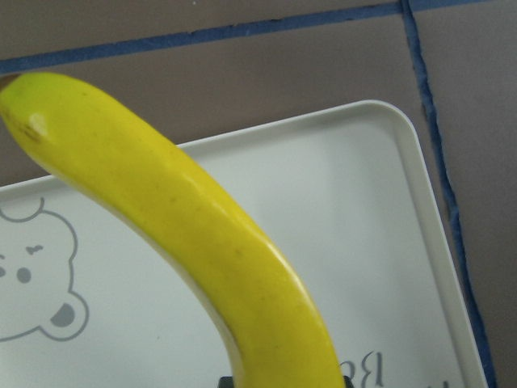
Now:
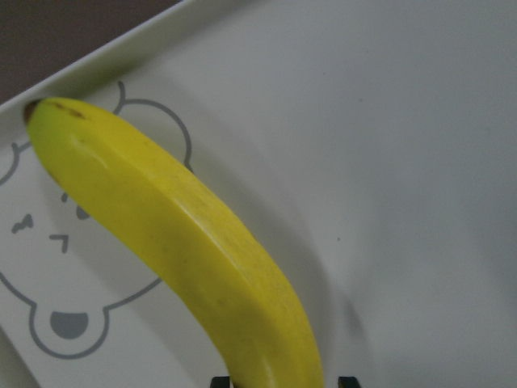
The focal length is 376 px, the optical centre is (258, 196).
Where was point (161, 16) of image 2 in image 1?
hidden
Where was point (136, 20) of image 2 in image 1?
hidden
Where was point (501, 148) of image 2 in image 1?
hidden
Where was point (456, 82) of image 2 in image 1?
hidden
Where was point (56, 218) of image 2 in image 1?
out of view
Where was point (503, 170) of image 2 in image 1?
hidden
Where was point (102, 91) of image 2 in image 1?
[29, 201]
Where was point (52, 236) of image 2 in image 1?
out of view
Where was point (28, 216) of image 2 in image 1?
out of view
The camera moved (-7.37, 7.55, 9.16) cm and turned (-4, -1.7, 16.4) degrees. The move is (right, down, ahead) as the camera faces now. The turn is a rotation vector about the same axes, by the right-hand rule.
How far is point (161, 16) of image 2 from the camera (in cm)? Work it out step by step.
In image 1: hidden, so can't triangulate
Depth by eye ≈ 16.3 cm
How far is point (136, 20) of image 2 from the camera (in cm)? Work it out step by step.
In image 1: hidden, so can't triangulate
Depth by eye ≈ 17.2 cm
